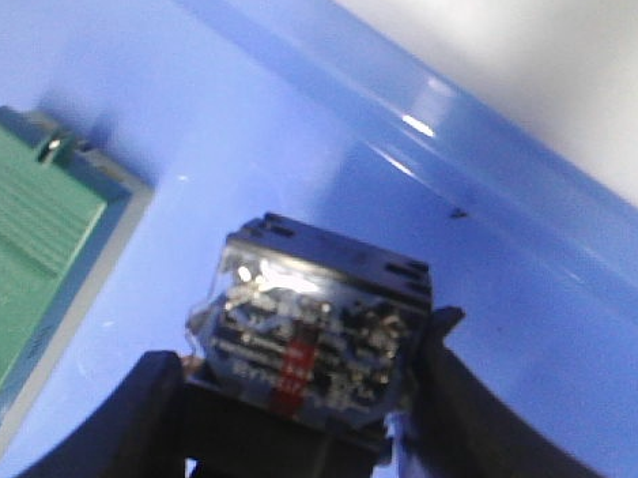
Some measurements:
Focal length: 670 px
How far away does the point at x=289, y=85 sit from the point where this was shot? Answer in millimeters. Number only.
186
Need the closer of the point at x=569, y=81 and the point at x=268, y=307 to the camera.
point at x=268, y=307
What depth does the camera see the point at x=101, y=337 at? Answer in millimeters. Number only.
215
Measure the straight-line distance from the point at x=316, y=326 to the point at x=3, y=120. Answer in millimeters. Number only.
118
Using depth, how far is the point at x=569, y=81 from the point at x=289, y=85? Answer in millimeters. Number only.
73
